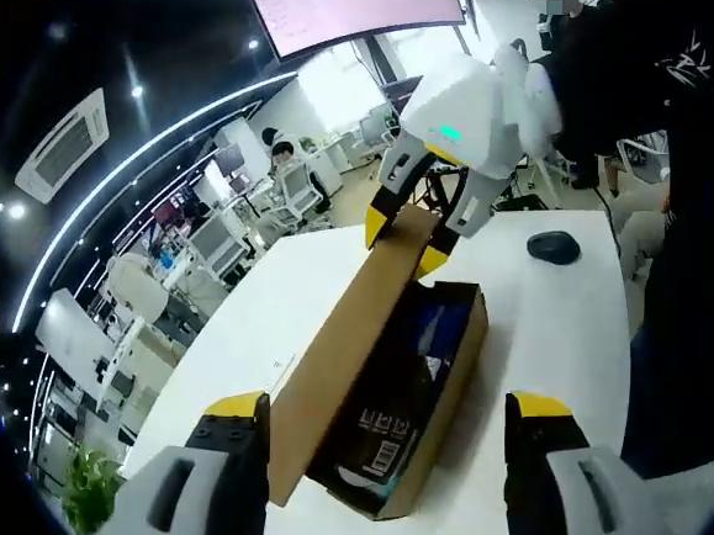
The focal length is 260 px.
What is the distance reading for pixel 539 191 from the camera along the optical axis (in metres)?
1.637

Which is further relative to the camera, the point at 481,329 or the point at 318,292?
the point at 318,292

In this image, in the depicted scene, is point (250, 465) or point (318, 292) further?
point (318, 292)

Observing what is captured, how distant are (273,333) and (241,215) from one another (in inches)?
188.47

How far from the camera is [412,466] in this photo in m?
0.191

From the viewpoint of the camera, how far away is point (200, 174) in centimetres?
564.1

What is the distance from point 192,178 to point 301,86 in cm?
355.7

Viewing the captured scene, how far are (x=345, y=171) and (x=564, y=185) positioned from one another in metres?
3.895

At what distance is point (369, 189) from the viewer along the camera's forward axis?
3.520 metres

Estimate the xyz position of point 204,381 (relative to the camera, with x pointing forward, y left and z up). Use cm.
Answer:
(60.9, 45.4, -31.8)

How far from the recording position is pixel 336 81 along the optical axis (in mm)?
4348

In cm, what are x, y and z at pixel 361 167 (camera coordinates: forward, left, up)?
(465.1, -6.4, 189.0)

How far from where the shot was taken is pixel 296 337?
1.793ft

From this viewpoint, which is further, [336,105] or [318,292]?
[336,105]

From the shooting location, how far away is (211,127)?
15.199 ft

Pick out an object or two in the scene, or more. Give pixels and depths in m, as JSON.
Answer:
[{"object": "dark computer mouse", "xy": [553, 245], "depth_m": 0.342}, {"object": "open cardboard shoe box", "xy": [432, 390], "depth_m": 0.252}]

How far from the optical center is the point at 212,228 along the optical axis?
2295mm

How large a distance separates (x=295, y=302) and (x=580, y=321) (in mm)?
617
